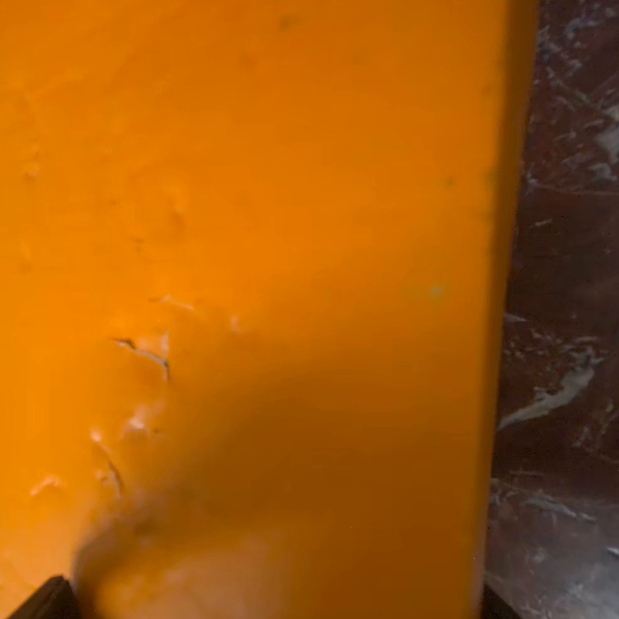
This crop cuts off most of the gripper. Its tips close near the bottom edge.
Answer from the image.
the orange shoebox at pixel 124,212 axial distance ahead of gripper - 2.8 centimeters
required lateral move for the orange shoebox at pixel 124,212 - left
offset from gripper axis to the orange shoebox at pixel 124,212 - 2.9 centimeters left, 7.3 centimeters up
